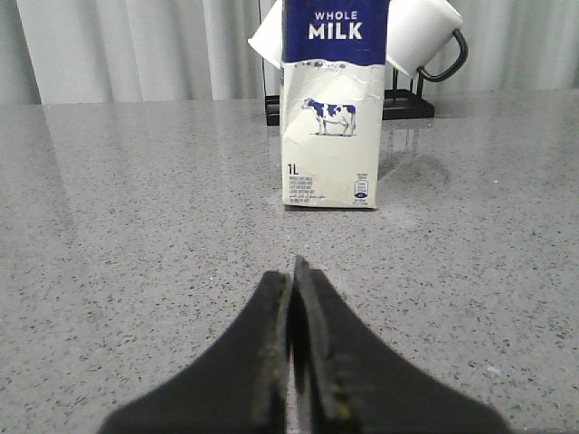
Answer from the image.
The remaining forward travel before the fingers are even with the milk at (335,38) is 218 millimetres.
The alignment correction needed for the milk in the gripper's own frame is 33 millimetres right and 67 millimetres up.
